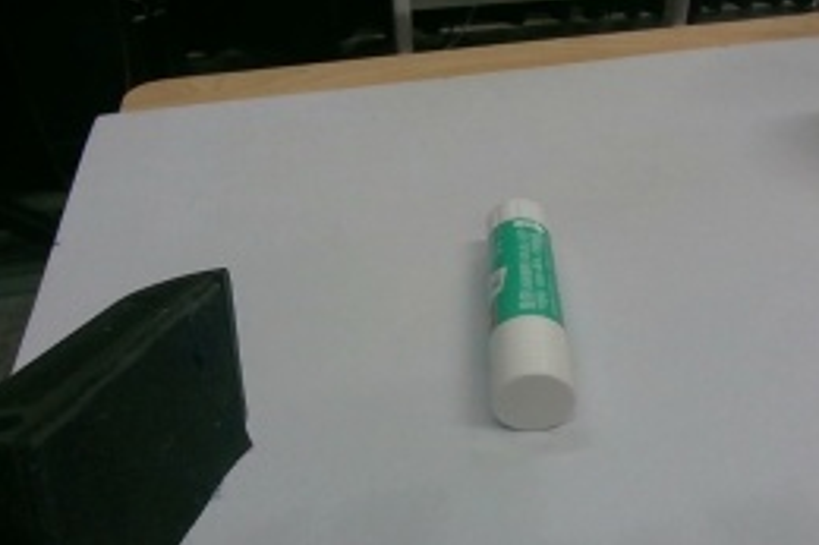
Set the gripper width for the glue stick: how wide is it (mm)? Format: JSON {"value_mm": 21}
Estimate how far from the lens the glue stick is. In mm, please. Format: JSON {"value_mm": 207}
